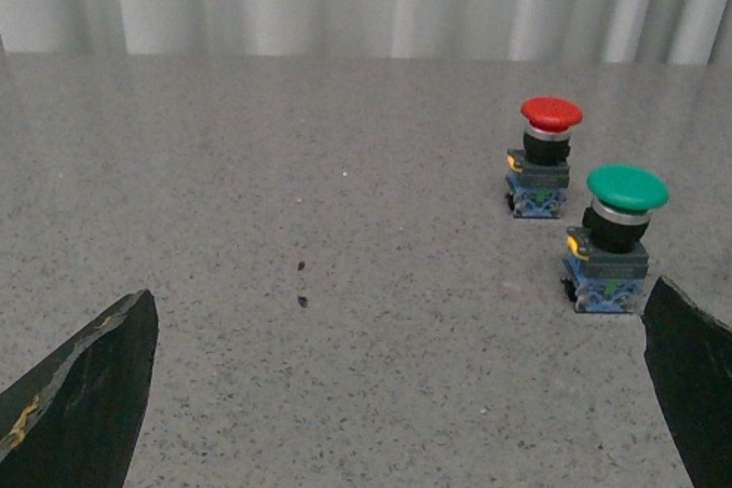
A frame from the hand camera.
- Compute the distance along the gripper's forward axis from the finger tips to the green switch.
- 16.8 centimeters or so.
